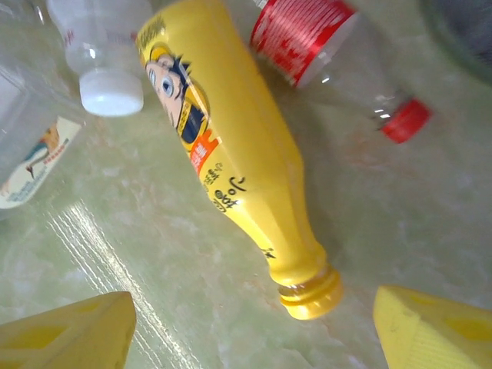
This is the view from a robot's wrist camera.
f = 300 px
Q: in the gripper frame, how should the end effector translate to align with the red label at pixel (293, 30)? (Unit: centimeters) right: 2.6 centimeters, up: 8.2 centimeters
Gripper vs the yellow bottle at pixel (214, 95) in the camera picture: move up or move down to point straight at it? up
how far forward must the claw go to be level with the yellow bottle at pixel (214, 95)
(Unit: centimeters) approximately 10.4 centimeters
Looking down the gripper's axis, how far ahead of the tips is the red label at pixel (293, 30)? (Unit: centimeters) approximately 13.7 centimeters
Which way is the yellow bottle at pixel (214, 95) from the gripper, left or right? left
